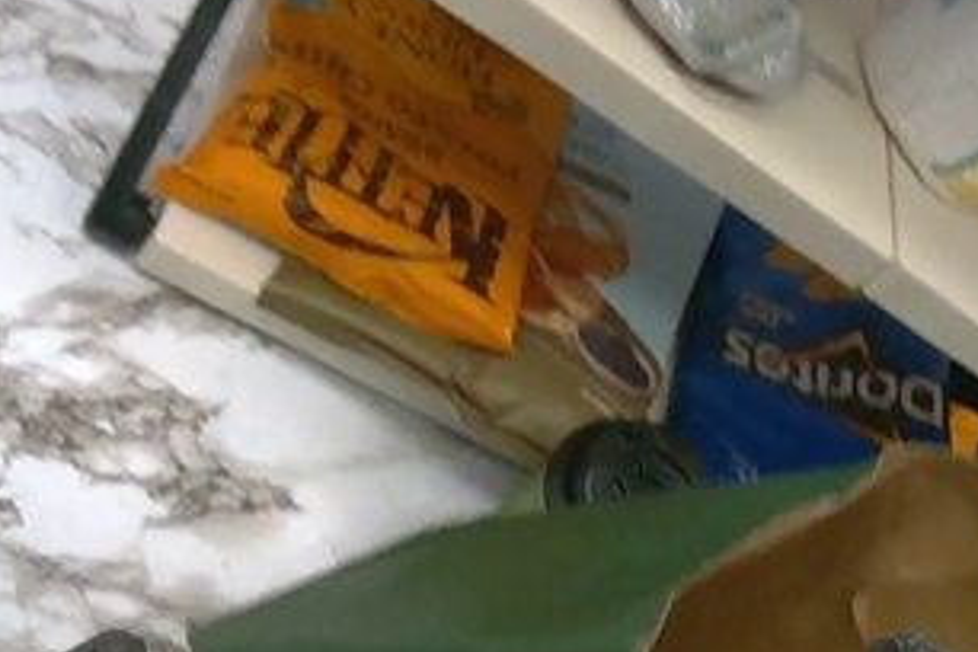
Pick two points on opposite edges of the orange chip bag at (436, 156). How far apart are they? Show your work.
Physical span ≈ 14.6 cm
Endpoints: (261, 65), (539, 210)
Span in pixels = √((539 − 261)² + (210 − 65)²) = 314 px
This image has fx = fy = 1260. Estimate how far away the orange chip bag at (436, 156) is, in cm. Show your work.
Distance = focal length × physical span ÷ span in pixels = 1260 × 14.6 ÷ 314 = 58.6 cm
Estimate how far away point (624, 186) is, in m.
0.686
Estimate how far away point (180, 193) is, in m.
0.543
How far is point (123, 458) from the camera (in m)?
0.521
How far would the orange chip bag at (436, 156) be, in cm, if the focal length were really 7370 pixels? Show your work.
Distance = focal length × physical span ÷ span in pixels = 7370 × 14.6 ÷ 314 = 342.7 cm
